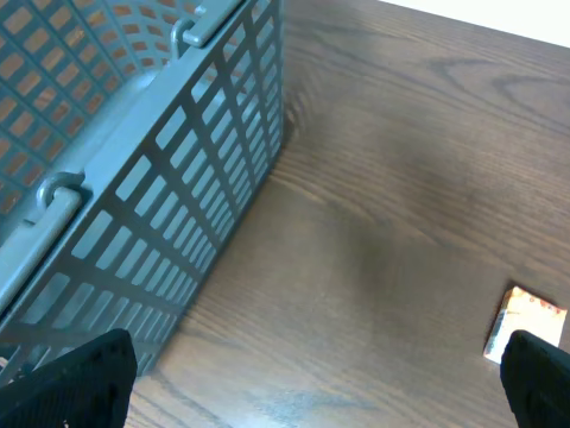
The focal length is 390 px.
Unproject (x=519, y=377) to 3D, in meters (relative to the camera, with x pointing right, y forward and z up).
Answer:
(0.054, 0.083, -0.037)

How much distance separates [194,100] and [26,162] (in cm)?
30.9

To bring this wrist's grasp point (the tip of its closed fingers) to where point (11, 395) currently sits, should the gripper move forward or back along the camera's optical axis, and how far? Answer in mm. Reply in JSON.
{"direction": "back", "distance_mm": 26}

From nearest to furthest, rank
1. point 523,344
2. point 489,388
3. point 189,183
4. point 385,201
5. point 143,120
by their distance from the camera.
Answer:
point 523,344
point 143,120
point 189,183
point 489,388
point 385,201

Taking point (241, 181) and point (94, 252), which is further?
point (241, 181)

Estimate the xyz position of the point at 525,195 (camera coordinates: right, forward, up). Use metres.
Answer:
(0.279, 0.425, 0.021)

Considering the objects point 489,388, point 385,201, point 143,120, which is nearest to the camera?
point 143,120

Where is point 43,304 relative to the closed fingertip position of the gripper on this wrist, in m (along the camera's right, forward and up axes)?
(-0.120, 0.095, -0.009)

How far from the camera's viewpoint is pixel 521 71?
0.494m

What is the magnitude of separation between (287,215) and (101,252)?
259 millimetres

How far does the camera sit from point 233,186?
0.350 metres

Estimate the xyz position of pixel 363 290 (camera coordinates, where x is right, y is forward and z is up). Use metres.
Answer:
(0.085, 0.406, -0.081)

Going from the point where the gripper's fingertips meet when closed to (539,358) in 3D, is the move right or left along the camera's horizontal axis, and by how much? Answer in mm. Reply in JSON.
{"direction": "right", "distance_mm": 46}

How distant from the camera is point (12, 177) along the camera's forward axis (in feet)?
1.412

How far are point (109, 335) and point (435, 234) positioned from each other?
0.386 metres

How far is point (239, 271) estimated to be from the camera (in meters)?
0.430

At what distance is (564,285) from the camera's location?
1.248ft

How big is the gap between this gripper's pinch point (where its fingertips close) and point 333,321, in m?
0.315

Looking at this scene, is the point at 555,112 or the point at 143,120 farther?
the point at 555,112

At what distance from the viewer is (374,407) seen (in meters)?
0.361

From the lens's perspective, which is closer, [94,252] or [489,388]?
[94,252]

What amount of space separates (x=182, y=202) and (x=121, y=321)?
90mm

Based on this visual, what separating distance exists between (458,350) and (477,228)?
0.441ft

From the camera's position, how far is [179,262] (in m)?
0.315

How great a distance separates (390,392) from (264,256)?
19.0 centimetres

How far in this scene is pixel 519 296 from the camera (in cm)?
35.8

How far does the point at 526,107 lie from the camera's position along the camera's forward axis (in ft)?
1.543
